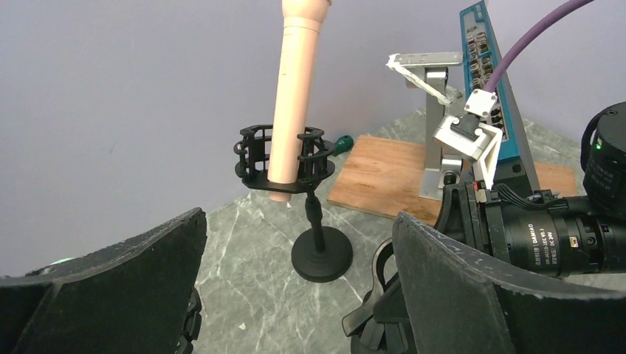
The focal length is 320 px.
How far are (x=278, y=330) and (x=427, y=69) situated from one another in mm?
460

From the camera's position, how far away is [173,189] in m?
0.62

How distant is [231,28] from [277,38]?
85 millimetres

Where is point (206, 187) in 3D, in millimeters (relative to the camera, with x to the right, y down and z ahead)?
(-217, 18, 654)

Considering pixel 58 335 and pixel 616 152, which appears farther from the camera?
pixel 616 152

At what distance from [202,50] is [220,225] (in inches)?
13.22

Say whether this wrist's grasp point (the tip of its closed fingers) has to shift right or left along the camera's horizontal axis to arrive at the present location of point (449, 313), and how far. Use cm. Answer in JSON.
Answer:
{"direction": "right", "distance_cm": 4.5}

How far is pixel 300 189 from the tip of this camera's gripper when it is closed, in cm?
16.7

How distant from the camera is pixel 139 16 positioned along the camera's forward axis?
45.0 centimetres

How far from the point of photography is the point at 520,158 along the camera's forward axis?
11.32 inches

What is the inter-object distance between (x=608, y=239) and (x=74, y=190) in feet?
2.22

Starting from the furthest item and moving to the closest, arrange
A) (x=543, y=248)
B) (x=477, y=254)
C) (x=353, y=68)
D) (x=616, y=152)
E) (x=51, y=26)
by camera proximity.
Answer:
(x=353, y=68) → (x=51, y=26) → (x=543, y=248) → (x=616, y=152) → (x=477, y=254)

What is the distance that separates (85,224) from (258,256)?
316 mm

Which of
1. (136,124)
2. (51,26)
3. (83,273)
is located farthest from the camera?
(136,124)

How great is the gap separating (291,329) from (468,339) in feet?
1.50

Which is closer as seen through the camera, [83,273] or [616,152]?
[83,273]

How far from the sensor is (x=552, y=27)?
664 millimetres

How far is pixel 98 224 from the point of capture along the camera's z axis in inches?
22.90

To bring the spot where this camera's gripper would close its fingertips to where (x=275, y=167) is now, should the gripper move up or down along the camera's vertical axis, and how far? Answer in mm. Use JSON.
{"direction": "up", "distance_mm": 29}

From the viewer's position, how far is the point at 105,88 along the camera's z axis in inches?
18.71

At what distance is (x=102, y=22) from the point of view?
43.3 cm

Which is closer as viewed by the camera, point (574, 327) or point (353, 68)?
point (574, 327)

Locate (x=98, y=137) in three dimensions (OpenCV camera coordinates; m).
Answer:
(-0.342, -0.066, 0.506)

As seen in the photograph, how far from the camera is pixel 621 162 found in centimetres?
17.2

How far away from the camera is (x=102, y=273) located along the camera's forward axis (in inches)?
2.94

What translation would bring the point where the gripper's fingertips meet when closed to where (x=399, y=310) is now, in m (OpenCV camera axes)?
(0.072, 0.082, 0.090)

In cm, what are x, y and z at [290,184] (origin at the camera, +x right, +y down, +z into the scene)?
(-2.2, 0.6, 32.3)
